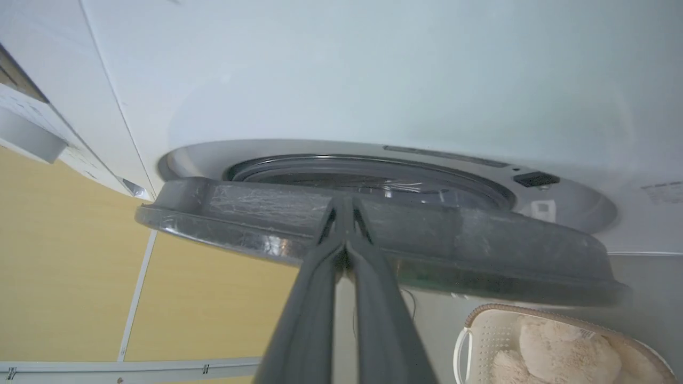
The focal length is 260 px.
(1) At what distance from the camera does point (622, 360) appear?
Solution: approx. 37.5 cm
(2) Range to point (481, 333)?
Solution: approx. 51.6 cm
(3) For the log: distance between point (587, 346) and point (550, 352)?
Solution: approx. 5.4 cm
